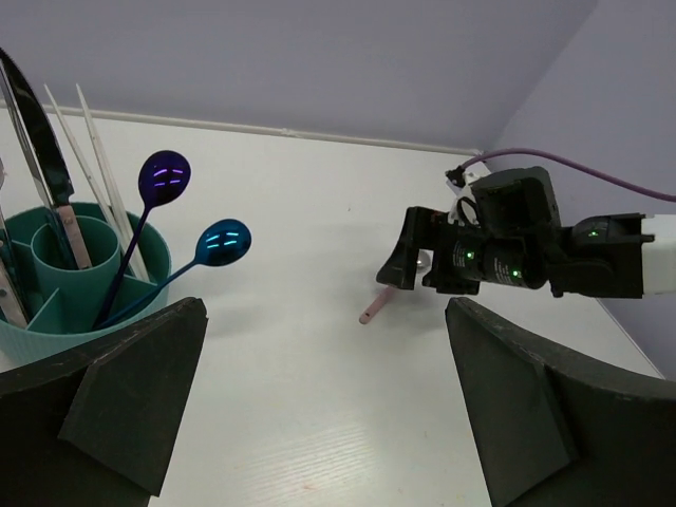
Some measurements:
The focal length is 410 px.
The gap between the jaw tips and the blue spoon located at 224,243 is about twenty-five centimetres.
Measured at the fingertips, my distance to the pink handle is forty-three centimetres.
